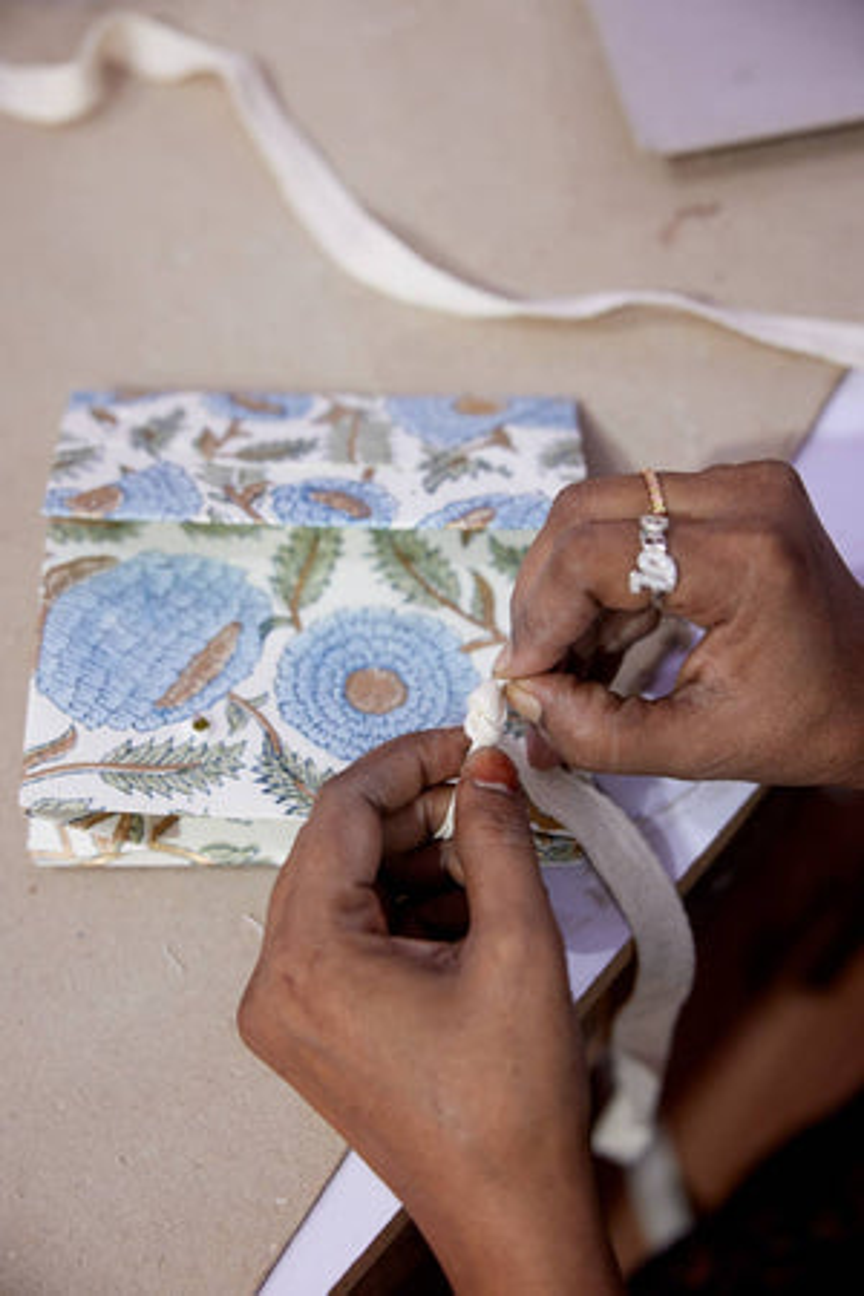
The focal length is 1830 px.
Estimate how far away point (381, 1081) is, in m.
0.405
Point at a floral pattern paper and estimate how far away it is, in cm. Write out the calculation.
Position in the image: (266, 606)
Endpoints: (24, 790), (571, 404)
Size in pixels = √((571 - 24)² + (790 - 404)²) = 669 px
Physical size ≈ 18.5 cm
Distance from the camera = focal length · physical size / size in pixels = 1830 · 18.5 / 669 = 50.6 cm
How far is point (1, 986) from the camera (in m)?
0.465
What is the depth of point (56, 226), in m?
0.640
